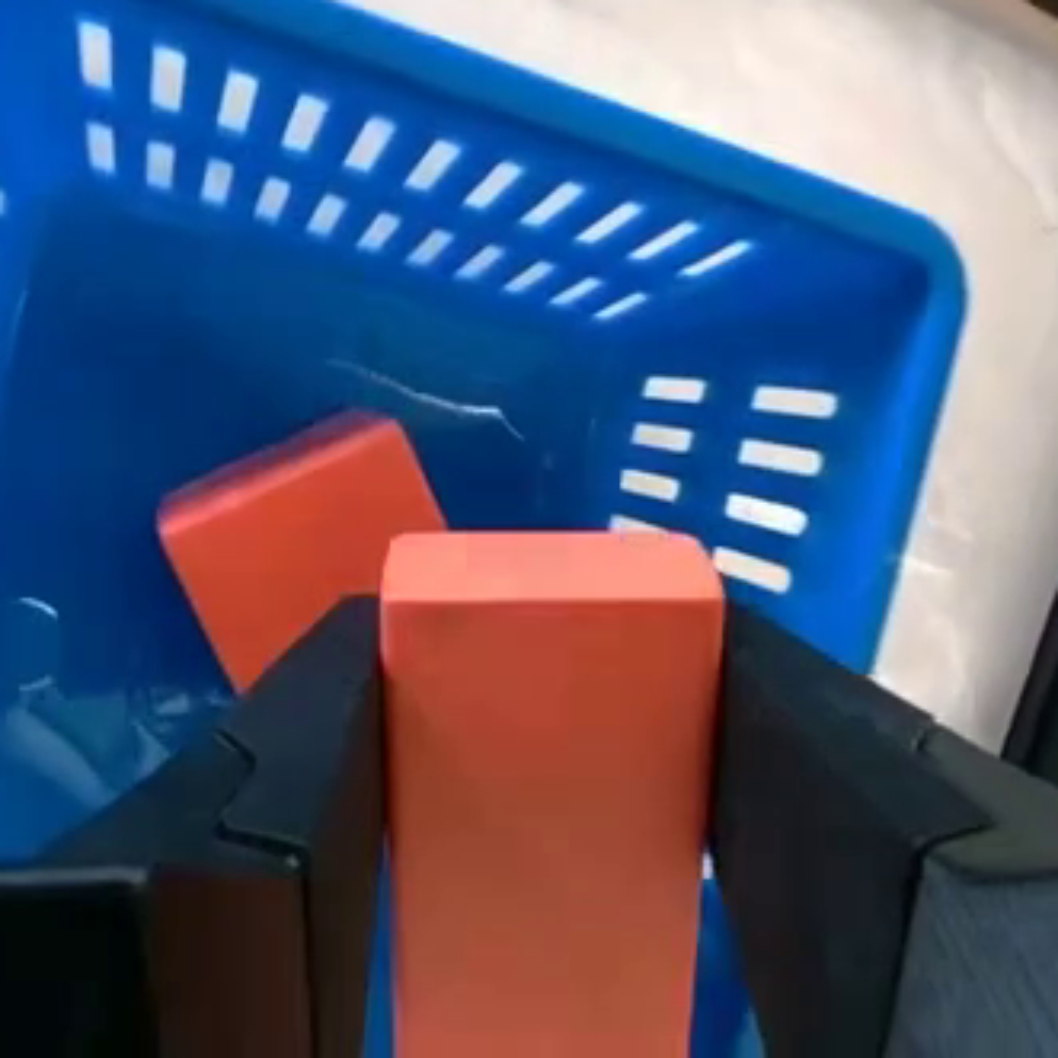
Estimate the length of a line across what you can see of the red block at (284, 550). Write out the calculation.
Actual size ≈ 3.2 cm
Edges: (189, 601), (423, 477)
Apparent size = sqrt((423 - 189)^2 + (601 - 477)^2) = 265 px
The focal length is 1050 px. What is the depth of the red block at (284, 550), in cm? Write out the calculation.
Distance = focal length * actual size / apparent size = 1050 * 3.2 / 265 = 12.7 cm
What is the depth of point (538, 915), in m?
0.093
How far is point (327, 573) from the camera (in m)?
0.127
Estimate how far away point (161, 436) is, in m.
0.145
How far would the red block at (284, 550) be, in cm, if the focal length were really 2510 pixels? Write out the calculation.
Distance = focal length * actual size / apparent size = 2510 * 3.2 / 265 = 30.3 cm
